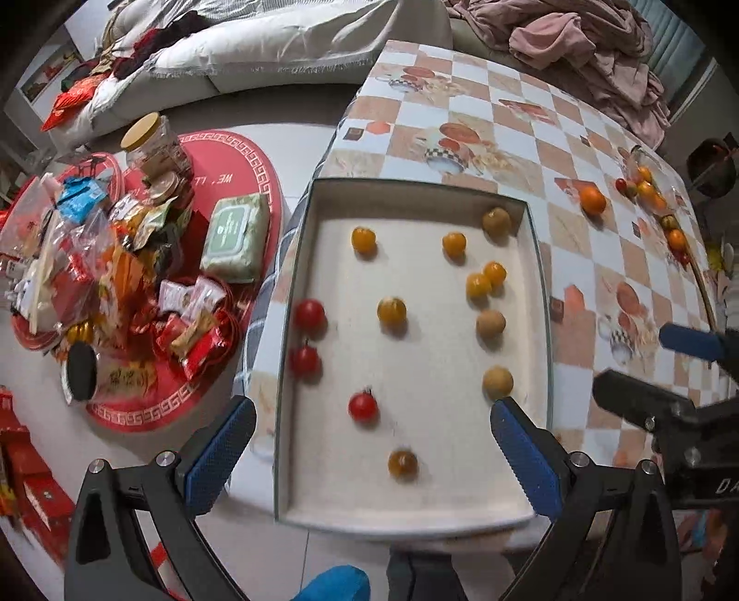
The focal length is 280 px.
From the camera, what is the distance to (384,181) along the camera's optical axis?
0.773 feet

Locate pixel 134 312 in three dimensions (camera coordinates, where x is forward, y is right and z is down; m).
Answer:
(0.356, -0.402, -0.006)

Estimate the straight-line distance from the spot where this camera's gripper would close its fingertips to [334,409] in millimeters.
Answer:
96

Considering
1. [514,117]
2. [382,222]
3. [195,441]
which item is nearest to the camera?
[195,441]

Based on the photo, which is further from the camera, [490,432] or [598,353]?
[598,353]

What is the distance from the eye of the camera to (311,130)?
38.27 inches

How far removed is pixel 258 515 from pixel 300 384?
0.77 metres

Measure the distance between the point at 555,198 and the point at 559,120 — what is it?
0.21m

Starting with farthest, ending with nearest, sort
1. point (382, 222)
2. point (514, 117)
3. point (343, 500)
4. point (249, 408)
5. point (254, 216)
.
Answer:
1. point (254, 216)
2. point (514, 117)
3. point (382, 222)
4. point (343, 500)
5. point (249, 408)

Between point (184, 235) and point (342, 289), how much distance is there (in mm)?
369

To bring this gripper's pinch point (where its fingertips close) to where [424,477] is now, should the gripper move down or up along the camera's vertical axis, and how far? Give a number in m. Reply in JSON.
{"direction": "down", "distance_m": 0.095}

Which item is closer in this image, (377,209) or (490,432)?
(490,432)

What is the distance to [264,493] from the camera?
19.8 cm

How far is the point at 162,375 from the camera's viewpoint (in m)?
0.41

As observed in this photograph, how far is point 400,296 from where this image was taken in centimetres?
23.8

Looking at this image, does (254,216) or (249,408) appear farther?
(254,216)

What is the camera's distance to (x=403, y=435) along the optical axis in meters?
0.21

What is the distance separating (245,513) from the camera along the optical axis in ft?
2.17

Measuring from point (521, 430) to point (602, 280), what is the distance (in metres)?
0.28

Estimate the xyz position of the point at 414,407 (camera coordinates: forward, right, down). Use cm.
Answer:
(21.4, 3.3, 7.1)

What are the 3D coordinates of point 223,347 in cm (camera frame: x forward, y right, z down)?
(37.5, -21.8, 4.6)

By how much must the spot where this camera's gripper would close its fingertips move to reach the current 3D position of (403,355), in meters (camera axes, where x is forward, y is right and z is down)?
(0.095, 0.025, -0.003)

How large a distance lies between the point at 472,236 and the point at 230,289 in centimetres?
37.5

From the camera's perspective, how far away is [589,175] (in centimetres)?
29.1

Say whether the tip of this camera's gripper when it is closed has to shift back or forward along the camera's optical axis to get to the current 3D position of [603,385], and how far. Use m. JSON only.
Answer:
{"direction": "back", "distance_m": 0.038}

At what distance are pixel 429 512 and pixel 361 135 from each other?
394 mm

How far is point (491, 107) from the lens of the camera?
31.6 centimetres
